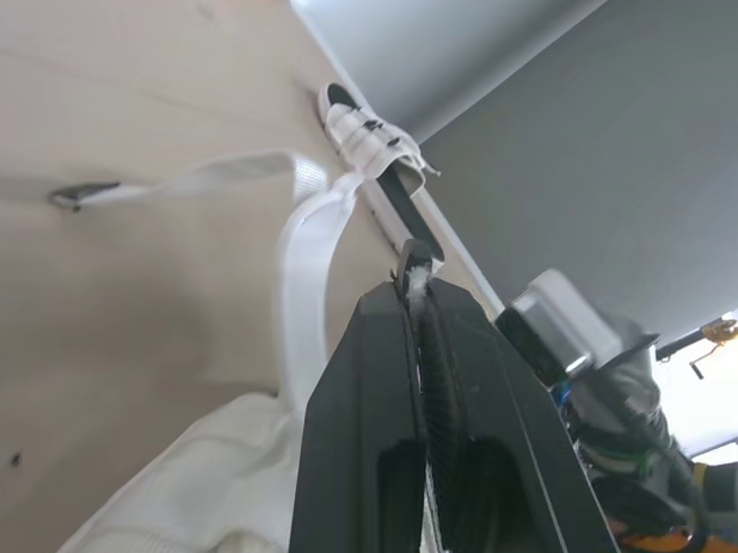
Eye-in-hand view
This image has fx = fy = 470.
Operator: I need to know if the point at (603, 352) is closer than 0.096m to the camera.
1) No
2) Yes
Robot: 1)
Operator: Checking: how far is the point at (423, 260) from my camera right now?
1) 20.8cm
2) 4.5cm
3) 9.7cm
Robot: 3)
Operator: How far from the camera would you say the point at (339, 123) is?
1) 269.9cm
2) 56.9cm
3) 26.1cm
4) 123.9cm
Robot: 2)
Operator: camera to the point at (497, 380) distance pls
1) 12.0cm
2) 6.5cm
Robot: 2)
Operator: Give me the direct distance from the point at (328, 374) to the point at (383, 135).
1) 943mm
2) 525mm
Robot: 2)
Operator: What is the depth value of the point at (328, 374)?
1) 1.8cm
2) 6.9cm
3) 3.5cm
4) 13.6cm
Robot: 2)
